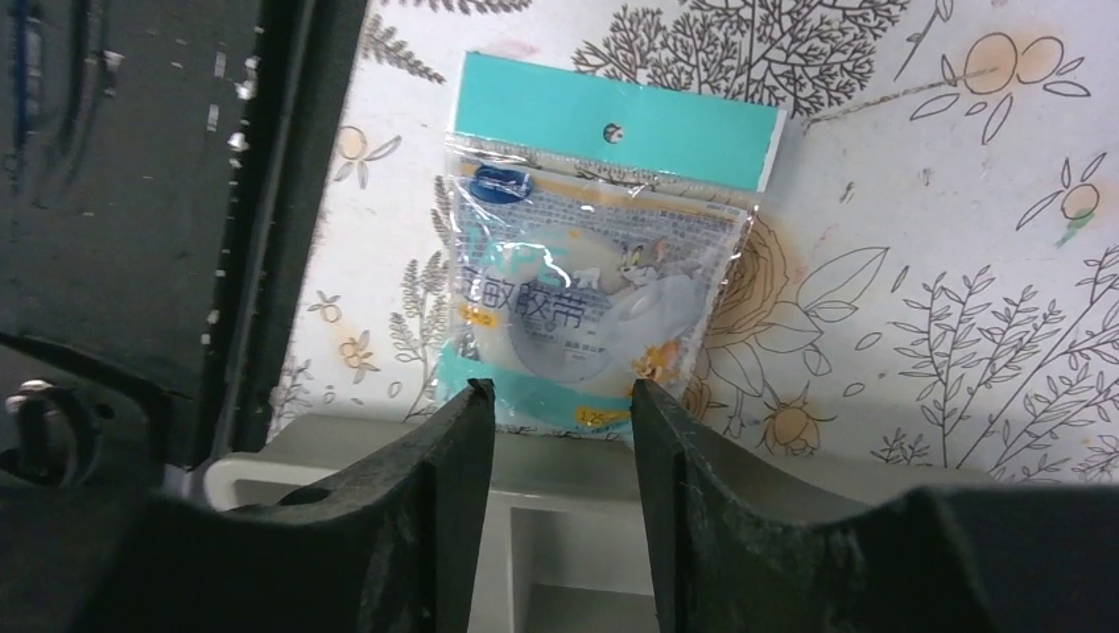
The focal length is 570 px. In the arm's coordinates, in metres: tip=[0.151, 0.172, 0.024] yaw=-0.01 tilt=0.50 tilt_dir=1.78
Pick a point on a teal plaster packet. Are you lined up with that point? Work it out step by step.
Teal plaster packet: pixel (601, 297)
Spot straight below the gripper: (564, 382)
Error right in the picture ≈ 0.009 m
Error up in the picture ≈ 0.022 m
Picture right, in the arm's axes = (cos(yaw), sin(yaw)) = (cos(-0.01), sin(-0.01)) = (1.000, -0.010)
Picture up, in the arm's axes = (-sin(yaw), cos(yaw)) = (0.010, 1.000)
Move = error right · picture right + error up · picture up = 0.009 · (1.000, -0.010) + 0.022 · (0.010, 1.000) = (0.009, 0.022) m
New position = tip + move = (0.151, 0.172) + (0.009, 0.022) = (0.160, 0.194) m
Distance to move = √(0.009² + 0.022²) = 0.024 m
Lined up (within 0.02 m)? 0.024 ≥ 0.02, so no
